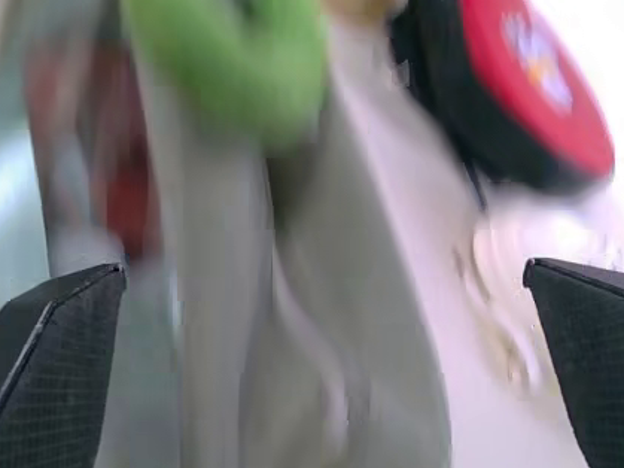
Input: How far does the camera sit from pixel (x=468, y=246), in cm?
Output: 43.1cm
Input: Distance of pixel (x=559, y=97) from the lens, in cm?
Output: 49.6cm
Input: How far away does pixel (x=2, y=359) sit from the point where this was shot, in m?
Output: 0.063m
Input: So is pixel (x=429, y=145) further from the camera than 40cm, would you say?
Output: Yes
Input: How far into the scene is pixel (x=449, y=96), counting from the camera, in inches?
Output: 17.4in
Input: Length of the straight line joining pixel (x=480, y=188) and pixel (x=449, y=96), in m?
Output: 0.081m
